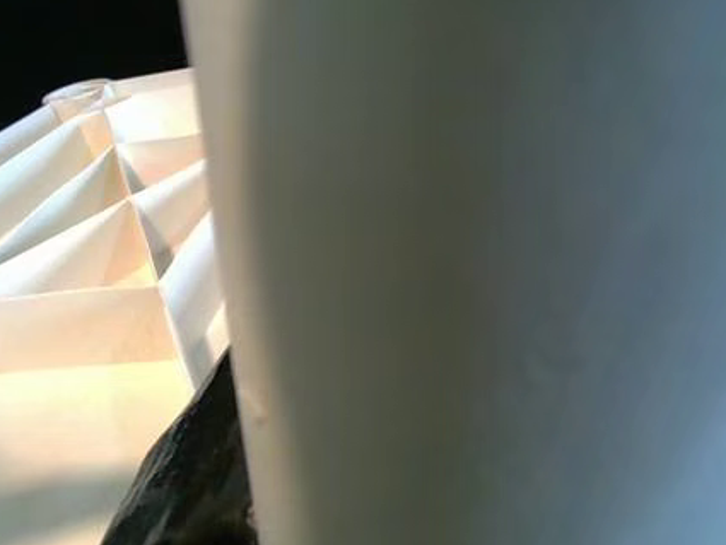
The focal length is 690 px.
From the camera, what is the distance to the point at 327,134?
0.046 metres

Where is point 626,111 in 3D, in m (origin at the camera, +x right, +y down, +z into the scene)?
(0.017, -0.011, 0.044)

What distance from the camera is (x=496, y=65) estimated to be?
1.68 inches

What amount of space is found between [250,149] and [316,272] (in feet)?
0.033

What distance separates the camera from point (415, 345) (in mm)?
51

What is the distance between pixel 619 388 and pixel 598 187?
1.6 centimetres

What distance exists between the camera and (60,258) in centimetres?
29.9

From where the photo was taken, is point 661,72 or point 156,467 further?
point 156,467

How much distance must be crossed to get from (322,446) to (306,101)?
28mm

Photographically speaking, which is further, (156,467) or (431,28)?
(156,467)

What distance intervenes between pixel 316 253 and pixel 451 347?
12mm

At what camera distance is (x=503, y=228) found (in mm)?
47

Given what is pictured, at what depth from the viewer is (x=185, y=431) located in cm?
6.6

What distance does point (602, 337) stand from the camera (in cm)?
5.1

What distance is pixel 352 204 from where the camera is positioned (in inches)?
1.88

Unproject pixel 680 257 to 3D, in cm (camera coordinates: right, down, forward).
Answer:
(2.3, -0.1, 4.8)

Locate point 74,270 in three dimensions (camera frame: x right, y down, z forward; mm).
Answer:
(-123, -1, 302)

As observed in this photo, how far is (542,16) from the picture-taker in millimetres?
41

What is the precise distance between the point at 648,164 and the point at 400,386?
0.024 m

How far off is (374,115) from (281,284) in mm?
15
